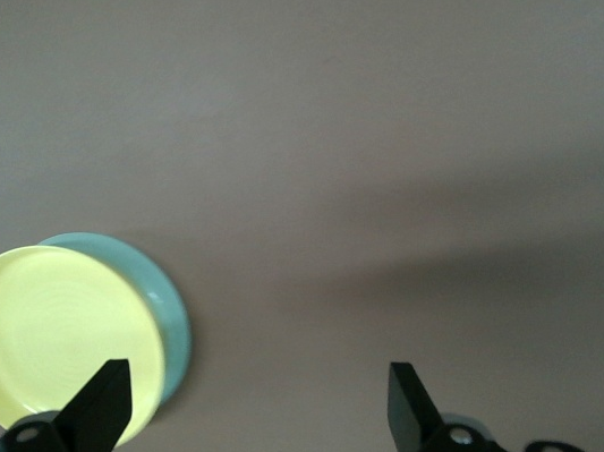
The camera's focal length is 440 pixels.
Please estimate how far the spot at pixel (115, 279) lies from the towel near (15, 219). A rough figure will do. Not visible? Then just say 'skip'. skip
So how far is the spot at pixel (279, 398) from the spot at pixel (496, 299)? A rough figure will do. approx. 196 mm
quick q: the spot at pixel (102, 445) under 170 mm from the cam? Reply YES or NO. YES
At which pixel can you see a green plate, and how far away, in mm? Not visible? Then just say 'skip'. (170, 309), 367 mm
